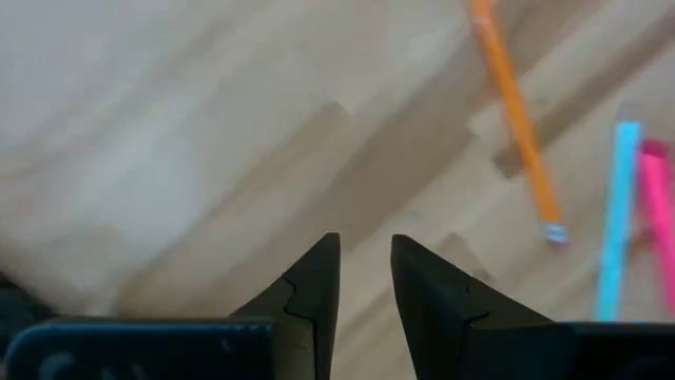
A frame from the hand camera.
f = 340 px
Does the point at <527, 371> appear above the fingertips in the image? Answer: No.
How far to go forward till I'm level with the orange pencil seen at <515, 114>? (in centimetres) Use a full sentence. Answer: Ignoring sideways offset, the orange pencil seen at <515, 114> is ahead of the fingertips along the gripper's axis by 9.1 cm.
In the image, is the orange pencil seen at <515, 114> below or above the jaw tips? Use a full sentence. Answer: In the image, the orange pencil seen at <515, 114> is above the jaw tips.
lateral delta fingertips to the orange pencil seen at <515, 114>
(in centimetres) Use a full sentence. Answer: Measured sideways from the fingers, the position of the orange pencil seen at <515, 114> is 8.4 cm right.
